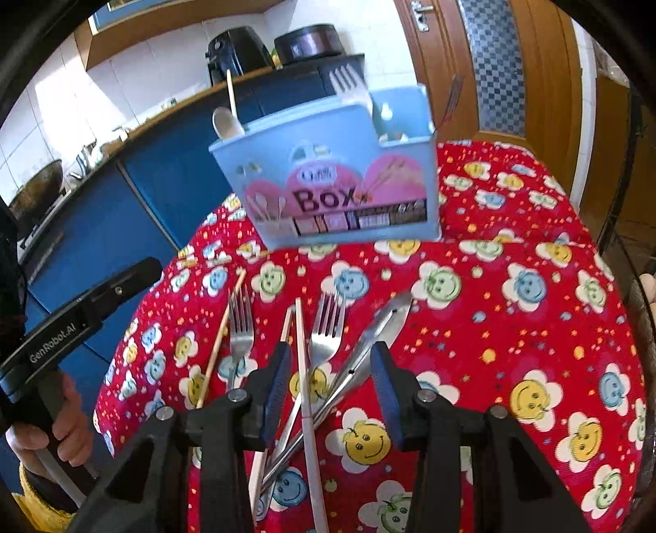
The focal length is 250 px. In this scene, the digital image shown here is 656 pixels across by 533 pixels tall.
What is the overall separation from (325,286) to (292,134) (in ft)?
0.411

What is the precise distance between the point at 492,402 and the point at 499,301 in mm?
74

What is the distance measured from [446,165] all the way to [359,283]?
0.239 meters

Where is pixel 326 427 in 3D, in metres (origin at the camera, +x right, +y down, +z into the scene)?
(-0.001, 0.089, 0.139)

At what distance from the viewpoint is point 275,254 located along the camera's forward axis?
24.9 centimetres

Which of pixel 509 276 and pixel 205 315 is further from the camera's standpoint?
pixel 205 315

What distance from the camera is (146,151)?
42.5cm

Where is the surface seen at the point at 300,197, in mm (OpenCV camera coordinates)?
(-24, -74, 203)

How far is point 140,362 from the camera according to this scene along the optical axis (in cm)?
22.3

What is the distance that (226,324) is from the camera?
223mm

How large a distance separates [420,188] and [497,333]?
0.124 metres

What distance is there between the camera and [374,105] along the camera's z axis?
180 mm

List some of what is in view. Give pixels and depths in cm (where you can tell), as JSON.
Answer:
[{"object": "blue box", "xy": [328, 180], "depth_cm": 18.5}, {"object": "yellow sleeve", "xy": [37, 500]}]

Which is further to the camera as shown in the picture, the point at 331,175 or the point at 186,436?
the point at 331,175

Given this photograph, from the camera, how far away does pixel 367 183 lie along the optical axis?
0.184m

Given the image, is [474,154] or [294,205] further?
[474,154]

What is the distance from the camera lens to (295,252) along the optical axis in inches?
9.47

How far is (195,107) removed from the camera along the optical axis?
47.6 centimetres
